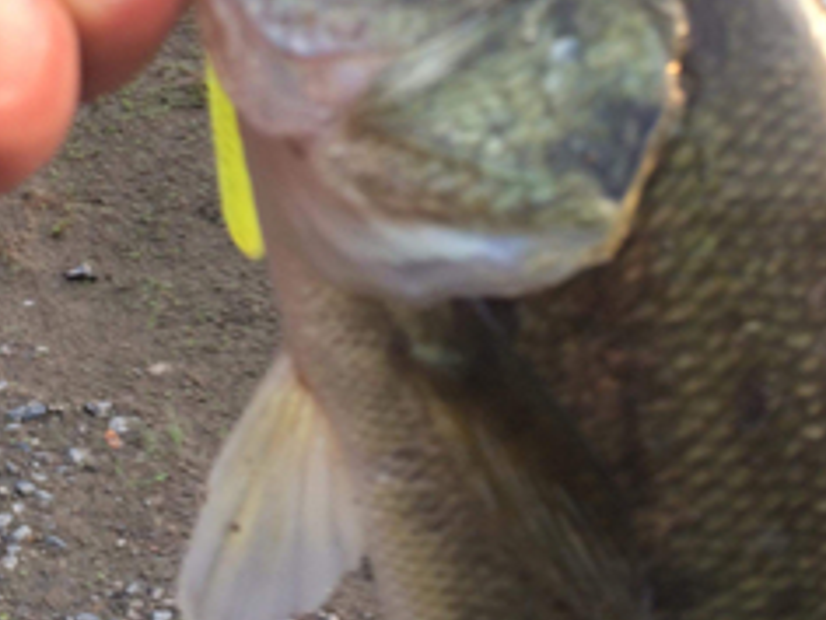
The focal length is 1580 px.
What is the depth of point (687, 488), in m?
0.133
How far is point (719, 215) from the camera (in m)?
0.130
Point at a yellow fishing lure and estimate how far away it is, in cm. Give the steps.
Pixel: (232, 173)
Endpoints: (208, 61), (253, 260)
Span in the image = sqrt((253 - 208)**2 + (260 - 61)**2) = 204 px
True span ~ 2.0 cm
Depth = focal length * true span / span in the image = 1580 * 2.0 / 204 = 15.5 cm
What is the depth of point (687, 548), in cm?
13.4
